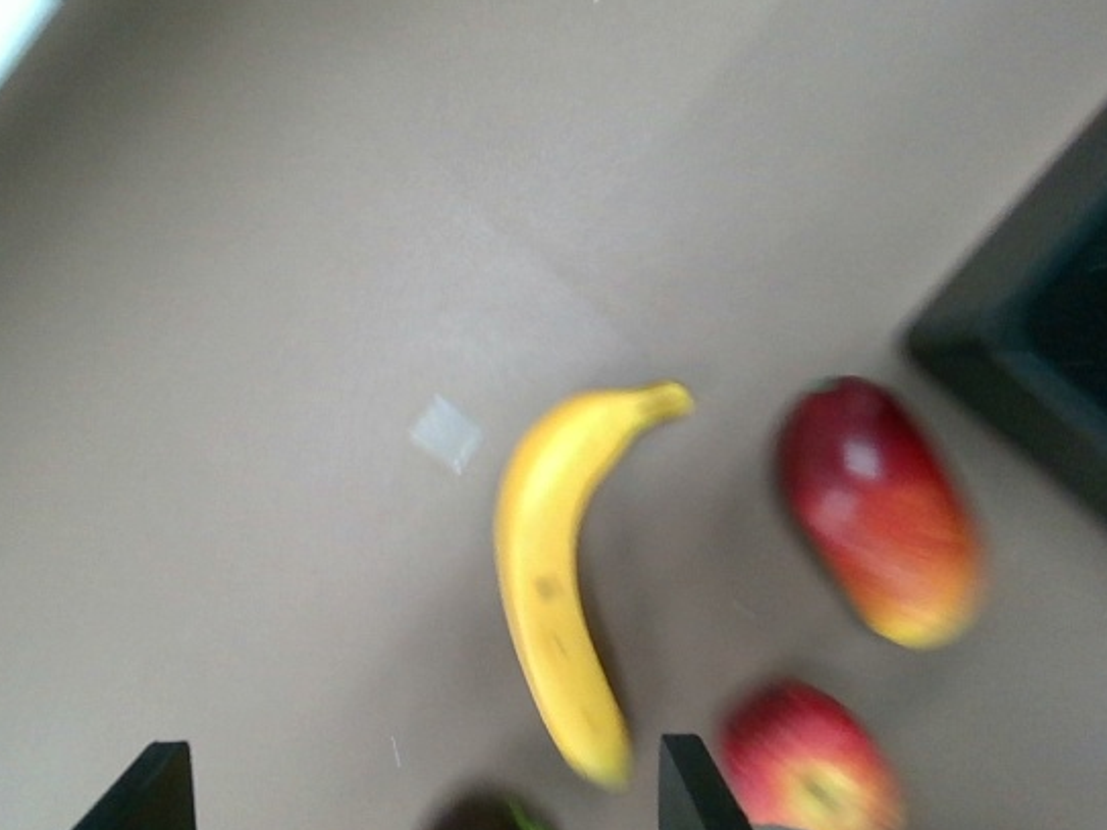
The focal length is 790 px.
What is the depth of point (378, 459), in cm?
39.1
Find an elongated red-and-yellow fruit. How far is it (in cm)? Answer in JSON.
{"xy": [877, 510], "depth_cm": 32.6}
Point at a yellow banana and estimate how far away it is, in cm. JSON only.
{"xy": [561, 574], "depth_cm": 35.1}
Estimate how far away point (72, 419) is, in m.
0.40
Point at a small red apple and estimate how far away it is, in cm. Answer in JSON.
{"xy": [810, 767], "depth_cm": 33.0}
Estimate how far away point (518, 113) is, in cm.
37.2
